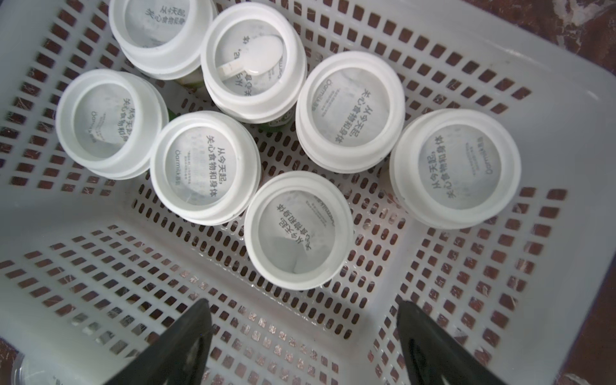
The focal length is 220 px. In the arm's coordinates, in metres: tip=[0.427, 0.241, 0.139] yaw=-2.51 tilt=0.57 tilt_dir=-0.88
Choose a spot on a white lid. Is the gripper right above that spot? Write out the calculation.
White lid: at (298, 225)
Going straight down, the gripper lands at: (306, 285)
Gap right in the picture ~ -0.006 m
Gap up in the picture ~ 0.033 m
Picture right, in the arm's axes = (cos(yaw), sin(yaw)) = (cos(-2.51), sin(-2.51)) = (-0.807, -0.590)
Picture up, in the arm's axes = (-sin(yaw), cos(yaw)) = (0.590, -0.807)
Move = gap right * picture right + gap up * picture up = -0.006 * (-0.807, -0.590) + 0.033 * (0.590, -0.807) = (0.024, -0.023) m
Goal = tip + move = (0.427, 0.241) + (0.024, -0.023) = (0.451, 0.218) m
Length of the move = sqrt(0.024**2 + (-0.023)**2) = 0.033 m
Lined up (within 0.02 m)? 0.033 >= 0.02, so no
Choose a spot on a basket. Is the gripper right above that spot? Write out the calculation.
Basket: at (107, 265)
Going straight down, the gripper lands at: (306, 285)
Gap right in the picture ~ -0.161 m
Gap up in the picture ~ 0.000 m
Picture right, in the arm's axes = (cos(yaw), sin(yaw)) = (cos(-2.51), sin(-2.51)) = (-0.807, -0.590)
Picture up, in the arm's axes = (-sin(yaw), cos(yaw)) = (0.590, -0.807)
Move = gap right * picture right + gap up * picture up = -0.161 * (-0.807, -0.590) + 0.000 * (0.590, -0.807) = (0.130, 0.095) m
Goal = tip + move = (0.427, 0.241) + (0.130, 0.095) = (0.557, 0.336) m
Length of the move = sqrt(0.130**2 + 0.095**2) = 0.161 m
Lined up (within 0.02 m)? 0.161 >= 0.02, so no
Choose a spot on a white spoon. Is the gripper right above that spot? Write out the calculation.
White spoon: at (261, 52)
Going straight down, the gripper lands at: (306, 285)
Gap right in the picture ~ -0.031 m
Gap up in the picture ~ 0.140 m
Picture right, in the arm's axes = (cos(yaw), sin(yaw)) = (cos(-2.51), sin(-2.51)) = (-0.807, -0.590)
Picture up, in the arm's axes = (-sin(yaw), cos(yaw)) = (0.590, -0.807)
Move = gap right * picture right + gap up * picture up = -0.031 * (-0.807, -0.590) + 0.140 * (0.590, -0.807) = (0.108, -0.095) m
Goal = tip + move = (0.427, 0.241) + (0.108, -0.095) = (0.535, 0.146) m
Length of the move = sqrt(0.108**2 + (-0.095)**2) = 0.144 m
Lined up (within 0.02 m)? 0.144 >= 0.02, so no
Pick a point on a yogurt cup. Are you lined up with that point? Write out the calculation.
Yogurt cup: at (112, 116)
Going straight down, the gripper lands at: (306, 285)
Gap right in the picture ~ -0.139 m
Gap up in the picture ~ 0.103 m
Picture right, in the arm's axes = (cos(yaw), sin(yaw)) = (cos(-2.51), sin(-2.51)) = (-0.807, -0.590)
Picture up, in the arm's axes = (-sin(yaw), cos(yaw)) = (0.590, -0.807)
Move = gap right * picture right + gap up * picture up = -0.139 * (-0.807, -0.590) + 0.103 * (0.590, -0.807) = (0.173, -0.001) m
Goal = tip + move = (0.427, 0.241) + (0.173, -0.001) = (0.600, 0.240) m
Length of the move = sqrt(0.173**2 + (-0.001)**2) = 0.173 m
Lined up (within 0.02 m)? 0.173 >= 0.02, so no
